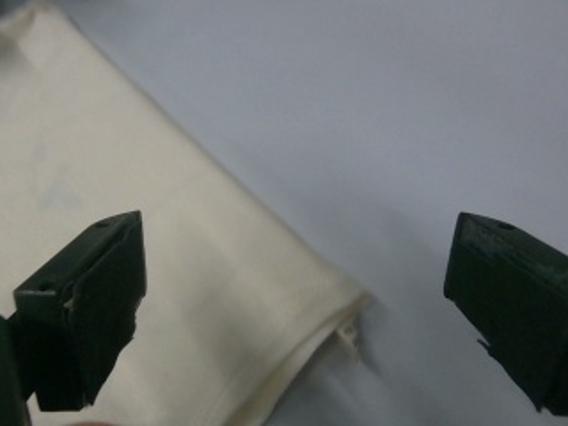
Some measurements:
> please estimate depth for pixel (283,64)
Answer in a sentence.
Looking through the camera, pixel (283,64) is about 215 millimeters away.
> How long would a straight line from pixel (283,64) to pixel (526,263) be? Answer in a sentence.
Going straight from pixel (283,64) to pixel (526,263) covers 174 millimeters.
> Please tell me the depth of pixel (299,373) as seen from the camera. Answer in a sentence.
The distance between the lens and pixel (299,373) is 128 millimeters.
